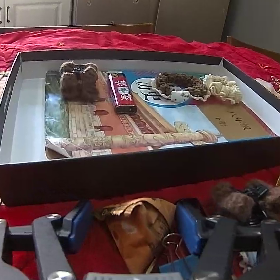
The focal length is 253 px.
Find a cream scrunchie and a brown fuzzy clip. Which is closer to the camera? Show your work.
Cream scrunchie: at (222, 87), depth ≈ 31.3 cm
Brown fuzzy clip: at (78, 82), depth ≈ 26.4 cm
Compare the depths: 26.4 < 31.3
Closer: brown fuzzy clip
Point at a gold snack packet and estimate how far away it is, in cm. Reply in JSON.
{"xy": [138, 229], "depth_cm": 14.0}
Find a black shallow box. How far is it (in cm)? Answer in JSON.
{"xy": [161, 166], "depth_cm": 17.9}
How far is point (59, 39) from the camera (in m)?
0.449
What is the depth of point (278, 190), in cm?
15.3
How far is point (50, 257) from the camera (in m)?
0.069
